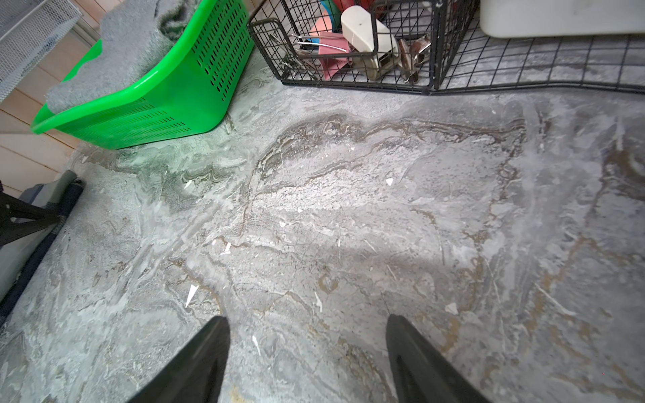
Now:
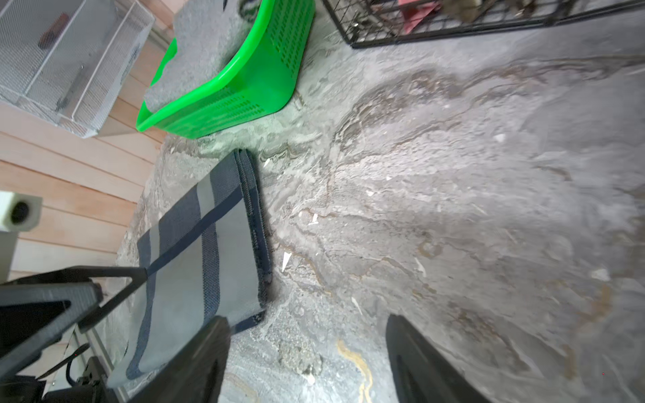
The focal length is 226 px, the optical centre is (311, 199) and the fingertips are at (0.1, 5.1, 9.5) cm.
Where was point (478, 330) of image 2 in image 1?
[361, 367]
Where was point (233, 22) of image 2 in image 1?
[153, 36]
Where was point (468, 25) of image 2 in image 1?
[372, 82]
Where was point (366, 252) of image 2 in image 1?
[272, 285]
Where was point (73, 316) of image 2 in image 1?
out of view
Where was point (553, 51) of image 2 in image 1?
[428, 115]
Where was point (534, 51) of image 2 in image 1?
[417, 112]
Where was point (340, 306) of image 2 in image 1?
[240, 346]
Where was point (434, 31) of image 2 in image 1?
[347, 82]
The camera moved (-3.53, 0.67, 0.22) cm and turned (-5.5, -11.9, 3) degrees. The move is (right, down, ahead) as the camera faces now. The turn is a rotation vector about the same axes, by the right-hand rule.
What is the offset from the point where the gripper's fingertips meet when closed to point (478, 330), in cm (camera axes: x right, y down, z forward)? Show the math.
In image 1: (361, 367)
Lens distortion: small
Without the rotation = (361, 367) rotated by (5.5, 11.9, -3) degrees = (417, 342)
Disparity in x = 417 - 478 = -61 px
Pixels from centre = 417 - 311 = 106 px
Depth = (focal length × move right - pixels from centre × move ahead) / disparity = (226 × (-3.53) - 106 × 0.22) / (-61) = (-797.78 - 23.32) / (-61) = -821.1 / (-61) = 13.5 cm
Right of the camera ≈ 10.1 cm
Down from the camera ≈ 7.4 cm
Offset = (right, down, depth) - fingertips = (10.1, 7.4, 13.5) - (0.1, 5.1, 9.5) = (10.0, 2.3, 4.0) cm
Is that point where the fingertips would close? no
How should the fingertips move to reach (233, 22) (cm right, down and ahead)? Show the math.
In image 1: (153, 36)
Lens distortion: small
Without the rotation = (153, 36) rotated by (5.5, 11.9, -3) degrees = (199, 30)
Disparity in x = 199 - 233 = -34 px
Pixels from centre = 199 - 311 = -112 px
Depth = (focal length × move right - pixels from centre × move ahead) / disparity = (226 × (-3.53) - (-112) × 0.22) / (-34) = (-797.78 - (-24.64)) / (-34) = -773.14 / (-34) = 22.7 cm
Right of the camera ≈ -7.8 cm
Down from the camera ≈ -16.6 cm
Offset = (right, down, depth) - fingertips = (-7.8, -16.6, 22.7) - (0.1, 5.1, 9.5) = (-7.9, -21.7, 13.2) cm
Is that point where the fingertips would close? no
